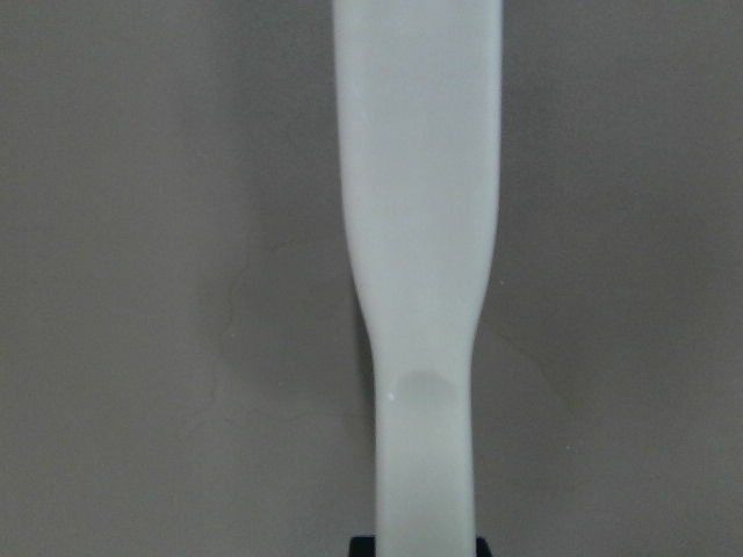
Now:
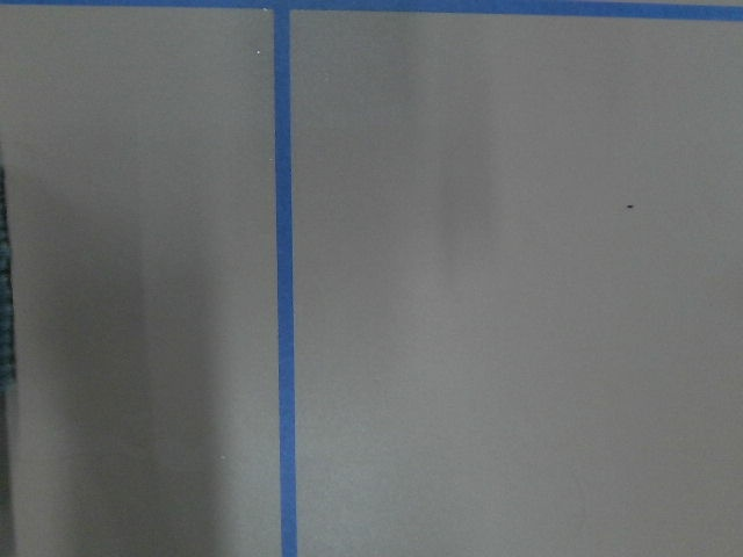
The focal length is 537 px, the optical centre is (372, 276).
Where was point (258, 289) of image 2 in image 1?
out of view
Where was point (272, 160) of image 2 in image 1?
out of view
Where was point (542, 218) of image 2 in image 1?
out of view
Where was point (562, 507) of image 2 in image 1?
out of view
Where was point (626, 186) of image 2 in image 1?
out of view
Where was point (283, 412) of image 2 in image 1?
out of view
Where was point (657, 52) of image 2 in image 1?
out of view
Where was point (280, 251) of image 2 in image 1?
out of view
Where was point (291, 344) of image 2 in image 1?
out of view
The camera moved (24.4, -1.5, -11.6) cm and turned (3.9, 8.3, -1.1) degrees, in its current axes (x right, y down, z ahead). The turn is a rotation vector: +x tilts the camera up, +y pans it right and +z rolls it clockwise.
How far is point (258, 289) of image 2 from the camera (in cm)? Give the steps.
Match in image 1: out of view, so can't triangulate
Depth ≈ 34.1 cm
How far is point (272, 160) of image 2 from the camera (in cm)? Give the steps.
Match in image 1: out of view, so can't triangulate
Depth ≈ 33.9 cm
